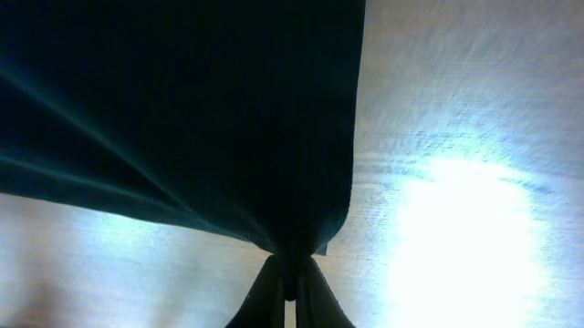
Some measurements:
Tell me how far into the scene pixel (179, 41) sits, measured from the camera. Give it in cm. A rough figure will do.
17 centimetres.
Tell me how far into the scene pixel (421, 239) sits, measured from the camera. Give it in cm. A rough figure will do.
22 centimetres.
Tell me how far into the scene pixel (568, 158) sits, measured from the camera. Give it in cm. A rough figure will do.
17 centimetres.
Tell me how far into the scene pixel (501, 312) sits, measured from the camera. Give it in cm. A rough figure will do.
24 centimetres.
